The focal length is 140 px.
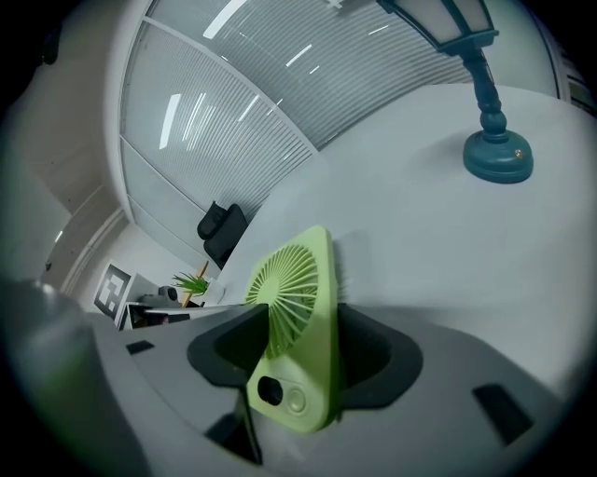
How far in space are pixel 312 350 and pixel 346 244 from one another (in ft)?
0.35

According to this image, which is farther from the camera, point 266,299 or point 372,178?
point 372,178

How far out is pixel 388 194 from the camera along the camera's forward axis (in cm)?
14.7

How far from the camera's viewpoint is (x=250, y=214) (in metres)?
1.10

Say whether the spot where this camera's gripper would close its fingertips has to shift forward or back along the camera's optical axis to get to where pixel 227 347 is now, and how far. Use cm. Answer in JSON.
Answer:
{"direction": "back", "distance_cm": 5.6}

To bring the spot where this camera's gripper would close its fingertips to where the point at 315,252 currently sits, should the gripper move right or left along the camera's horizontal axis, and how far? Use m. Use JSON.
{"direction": "right", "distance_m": 0.020}

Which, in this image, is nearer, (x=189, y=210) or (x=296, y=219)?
(x=296, y=219)

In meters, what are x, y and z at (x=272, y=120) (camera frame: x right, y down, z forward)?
(-0.140, -0.596, 0.591)

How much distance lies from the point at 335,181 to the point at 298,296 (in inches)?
9.80

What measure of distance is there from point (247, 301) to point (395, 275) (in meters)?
0.14

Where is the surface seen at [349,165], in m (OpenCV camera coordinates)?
(0.106, -0.156, 0.276)

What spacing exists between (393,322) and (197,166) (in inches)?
49.91

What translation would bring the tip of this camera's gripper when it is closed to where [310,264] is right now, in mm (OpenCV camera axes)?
(15, -31, 6)

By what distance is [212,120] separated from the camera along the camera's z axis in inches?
23.70

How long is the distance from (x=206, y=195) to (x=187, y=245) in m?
1.32

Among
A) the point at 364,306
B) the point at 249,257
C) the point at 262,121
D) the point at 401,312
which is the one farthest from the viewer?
the point at 262,121

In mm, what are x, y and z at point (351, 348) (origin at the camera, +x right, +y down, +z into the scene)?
(29, 64, 66)

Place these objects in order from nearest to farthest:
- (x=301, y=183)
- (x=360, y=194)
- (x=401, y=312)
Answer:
1. (x=401, y=312)
2. (x=360, y=194)
3. (x=301, y=183)

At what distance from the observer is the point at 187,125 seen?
61.8 centimetres

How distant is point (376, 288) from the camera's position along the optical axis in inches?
3.88

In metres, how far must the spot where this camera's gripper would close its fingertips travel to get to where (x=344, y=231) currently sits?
0.10

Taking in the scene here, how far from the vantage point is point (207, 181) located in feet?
3.04

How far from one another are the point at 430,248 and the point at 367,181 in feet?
0.48

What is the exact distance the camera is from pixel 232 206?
96.7 centimetres

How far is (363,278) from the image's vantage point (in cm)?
11.2

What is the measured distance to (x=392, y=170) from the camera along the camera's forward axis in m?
0.17

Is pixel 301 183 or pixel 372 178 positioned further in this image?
pixel 301 183
